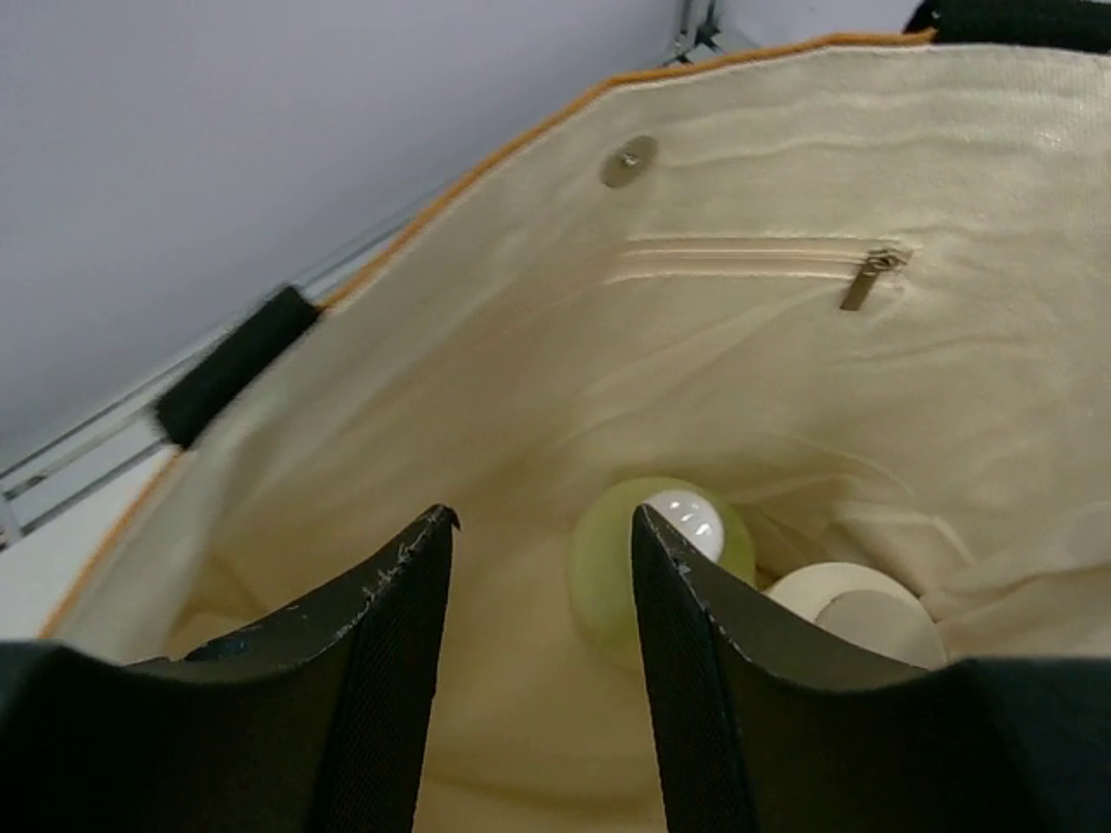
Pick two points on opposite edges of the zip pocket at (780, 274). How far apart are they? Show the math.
Physical size ≈ 7.5 cm
Edge pixels: (611, 274), (887, 274)
Apparent size = 887 - 611 = 276 px
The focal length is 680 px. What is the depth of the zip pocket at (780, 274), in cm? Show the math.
Distance = focal length * physical size / apparent size = 680 * 7.5 / 276 = 18.5 cm
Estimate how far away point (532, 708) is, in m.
0.341
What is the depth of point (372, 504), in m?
0.238
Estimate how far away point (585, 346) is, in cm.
22.6
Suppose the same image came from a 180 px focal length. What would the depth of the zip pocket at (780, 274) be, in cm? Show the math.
Distance = focal length * physical size / apparent size = 180 * 7.5 / 276 = 4.9 cm
